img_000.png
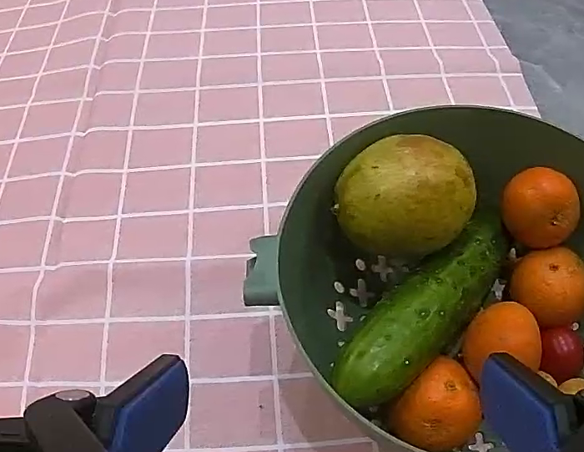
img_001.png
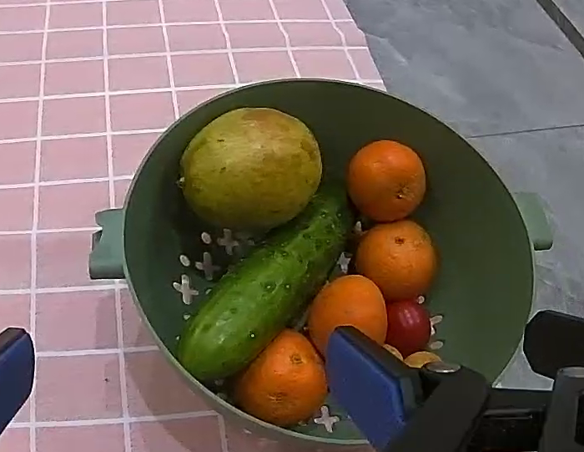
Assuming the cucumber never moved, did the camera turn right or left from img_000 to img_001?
right
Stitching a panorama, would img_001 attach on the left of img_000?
no
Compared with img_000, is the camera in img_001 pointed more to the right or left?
right
